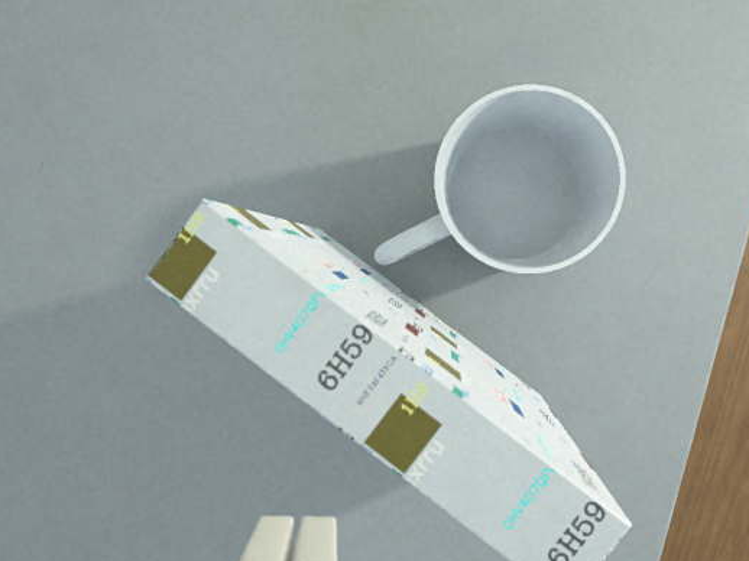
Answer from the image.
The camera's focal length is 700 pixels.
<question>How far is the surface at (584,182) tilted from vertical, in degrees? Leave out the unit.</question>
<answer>5</answer>
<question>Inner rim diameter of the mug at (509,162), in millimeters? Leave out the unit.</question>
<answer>81</answer>
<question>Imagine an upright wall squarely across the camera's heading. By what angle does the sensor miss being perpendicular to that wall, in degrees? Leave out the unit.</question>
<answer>6</answer>
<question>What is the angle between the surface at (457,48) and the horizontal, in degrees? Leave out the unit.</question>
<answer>0</answer>
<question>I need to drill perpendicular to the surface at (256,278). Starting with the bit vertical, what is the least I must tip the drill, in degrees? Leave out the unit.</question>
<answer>0</answer>
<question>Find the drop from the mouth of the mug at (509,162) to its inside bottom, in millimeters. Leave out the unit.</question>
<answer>72</answer>
